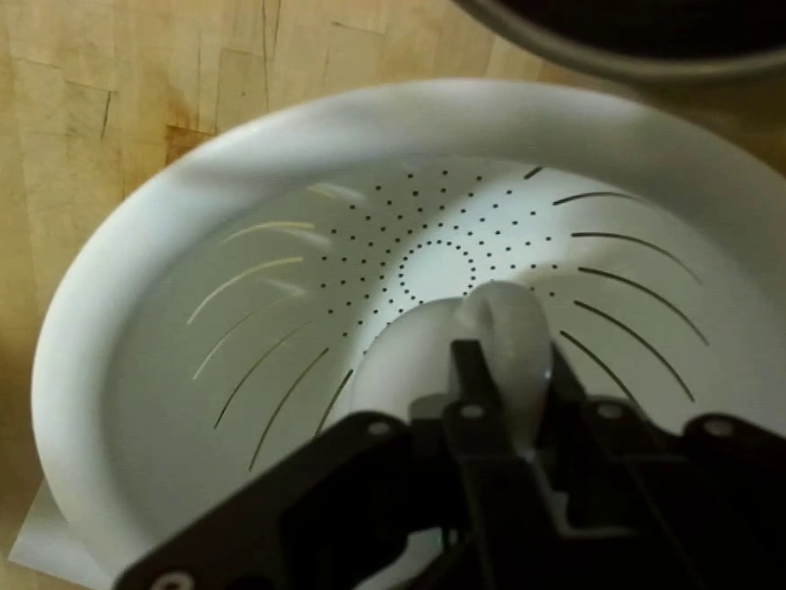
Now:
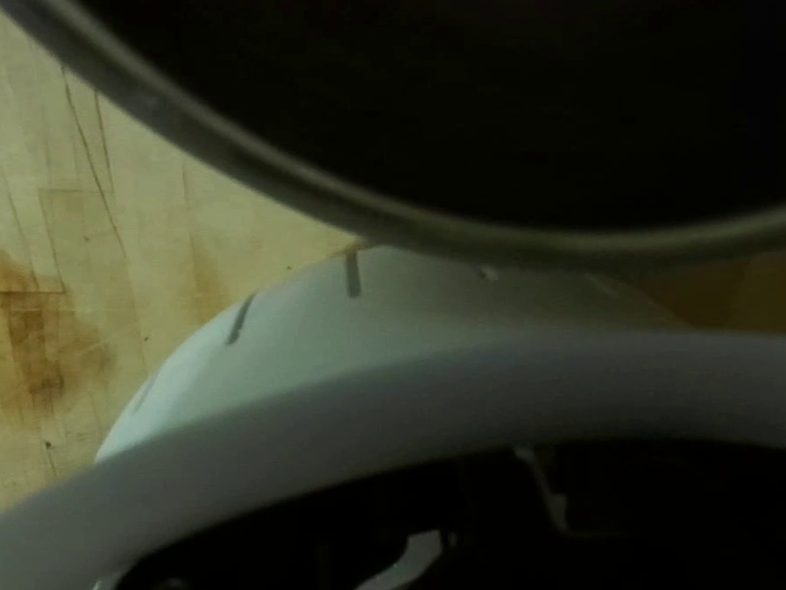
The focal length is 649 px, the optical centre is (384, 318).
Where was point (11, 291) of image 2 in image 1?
[177, 127]
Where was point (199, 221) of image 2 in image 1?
[328, 94]
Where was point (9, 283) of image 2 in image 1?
[178, 119]
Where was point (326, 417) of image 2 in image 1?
moved
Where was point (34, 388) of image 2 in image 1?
hidden
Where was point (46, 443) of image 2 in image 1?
hidden
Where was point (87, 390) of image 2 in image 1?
hidden
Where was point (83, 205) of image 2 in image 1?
[248, 66]
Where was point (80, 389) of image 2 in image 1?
hidden
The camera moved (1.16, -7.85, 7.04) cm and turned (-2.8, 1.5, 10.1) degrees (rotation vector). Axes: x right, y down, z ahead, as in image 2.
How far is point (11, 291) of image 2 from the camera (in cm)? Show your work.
Same point in image 1: (177, 127)
Lens distortion: small
With the camera's turn undone = (177, 127) rotated by (2.8, -1.5, -10.1) degrees = (121, 132)
Disparity in y = 132 - 291 = -159 px
Pixels from centre = 132 - 318 = -186 px
Depth = (focal length × move down - pixels from centre × move ahead) / disparity = (649 × (-7.85) - (-186) × 7.04) / (-159) = (-5094.65 - (-1309.44)) / (-159) = -3785.21 / (-159) = 23.8 cm
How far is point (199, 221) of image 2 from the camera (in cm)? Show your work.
Same point in image 1: (328, 94)
Lens distortion: small
With the camera's turn undone = (328, 94) rotated by (2.8, -1.5, -10.1) degrees = (268, 72)
Disparity in y = 72 - 221 = -149 px
Pixels from centre = 72 - 318 = -246 px
Depth = (focal length × move down - pixels from centre × move ahead) / disparity = (649 × (-7.85) - (-246) × 7.04) / (-149) = (-5094.65 - (-1731.84)) / (-149) = -3362.81 / (-149) = 22.6 cm
